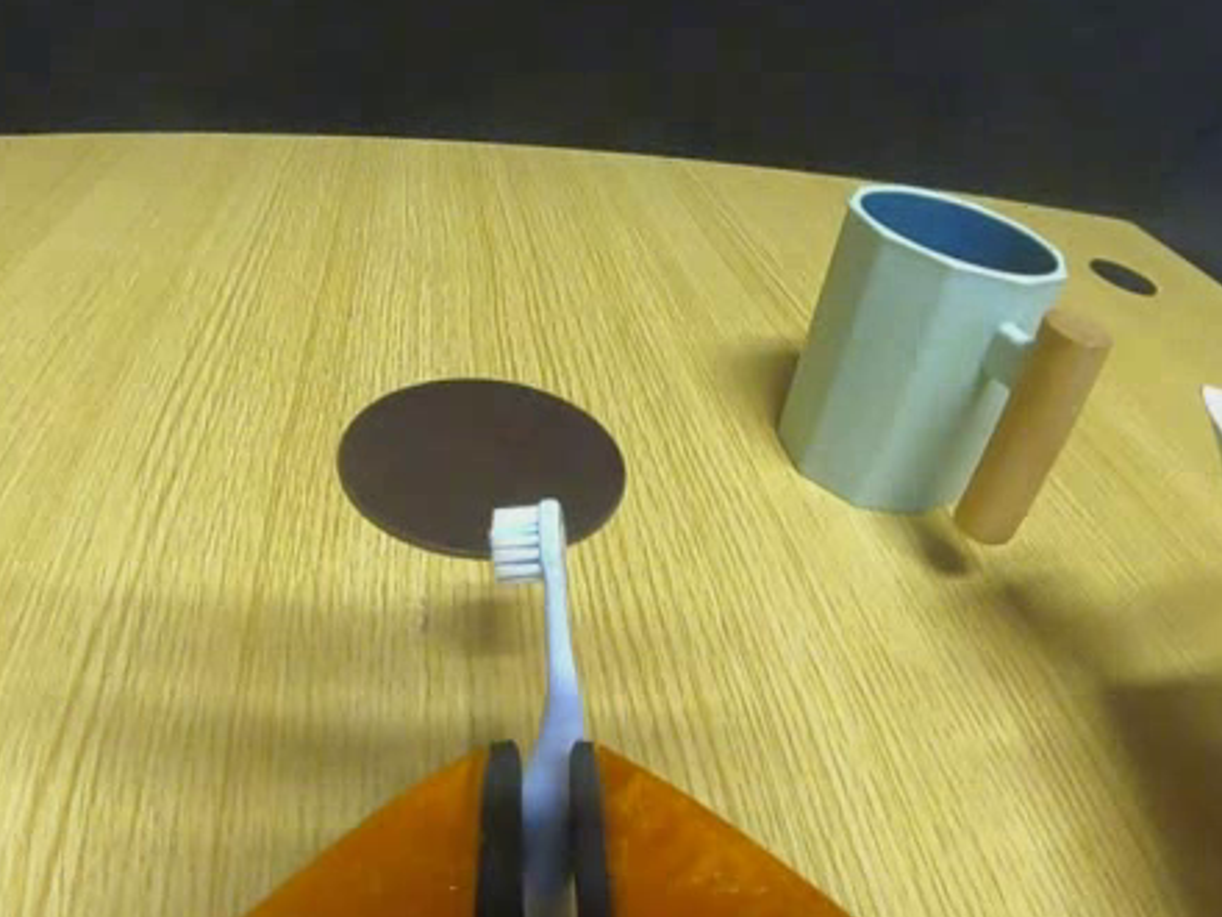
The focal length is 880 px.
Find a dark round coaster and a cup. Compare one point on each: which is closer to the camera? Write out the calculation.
Dark round coaster: at (459, 448), depth ≈ 28.1 cm
Cup: at (951, 365), depth ≈ 24.1 cm
Depths: 24.1 < 28.1
Answer: cup
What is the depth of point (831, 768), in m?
0.186
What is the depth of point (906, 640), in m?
0.225
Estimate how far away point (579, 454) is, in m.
0.284
